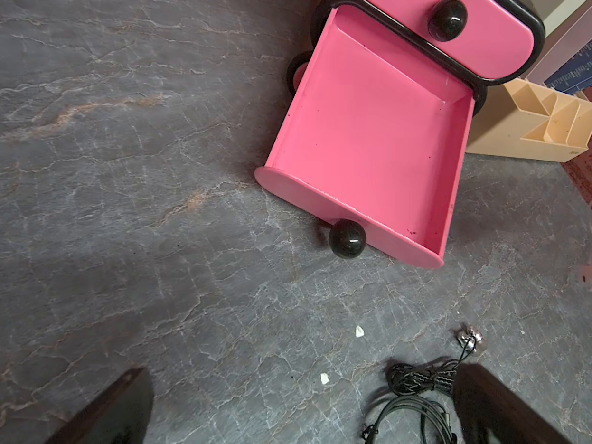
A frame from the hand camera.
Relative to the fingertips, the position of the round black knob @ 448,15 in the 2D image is higher.
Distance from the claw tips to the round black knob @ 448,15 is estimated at 0.274 m.
